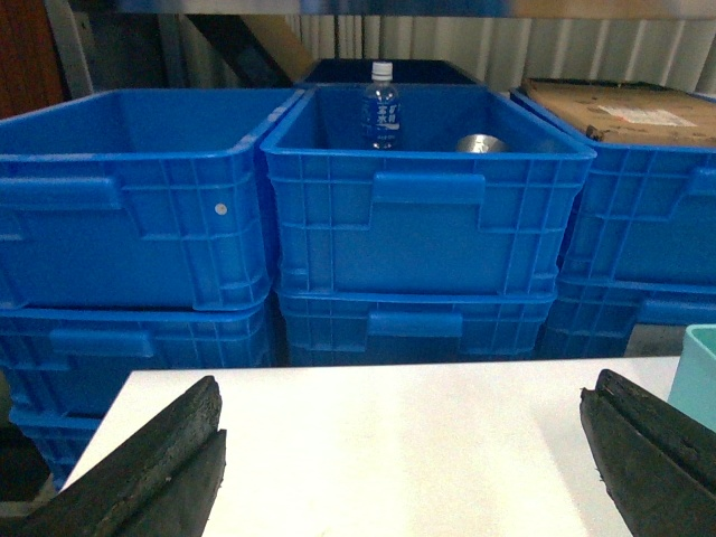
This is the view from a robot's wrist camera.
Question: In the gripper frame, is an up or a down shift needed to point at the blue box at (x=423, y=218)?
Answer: down

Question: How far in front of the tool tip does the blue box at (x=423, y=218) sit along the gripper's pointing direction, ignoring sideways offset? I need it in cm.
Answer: 33.8 cm

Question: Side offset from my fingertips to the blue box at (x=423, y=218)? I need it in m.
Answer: right 0.048 m

